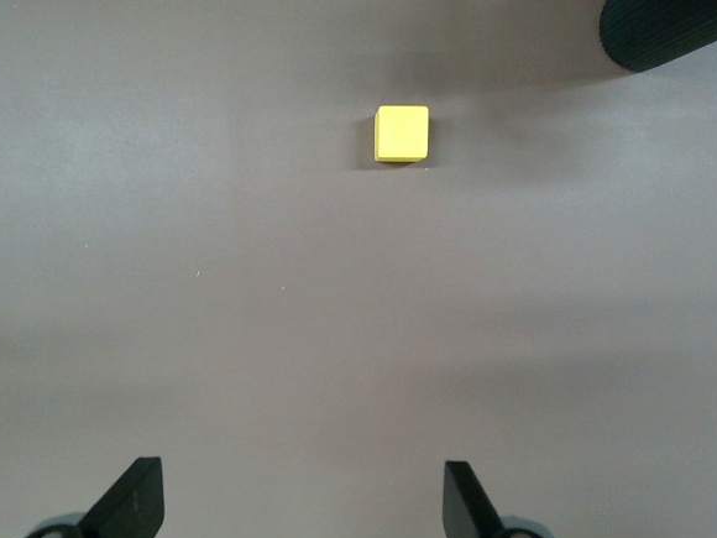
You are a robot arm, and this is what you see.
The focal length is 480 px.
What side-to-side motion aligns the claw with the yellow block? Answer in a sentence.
The horizontal offset in the image from the tool tip to the yellow block is 7.5 centimetres to the right.
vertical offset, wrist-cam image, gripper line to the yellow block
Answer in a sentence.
The gripper's vertical error to the yellow block, expressed in its own frame, is 19.5 centimetres up.
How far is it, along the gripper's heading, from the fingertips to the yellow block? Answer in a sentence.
Along where the gripper points, the separation between its tips and the yellow block is 33.0 centimetres.
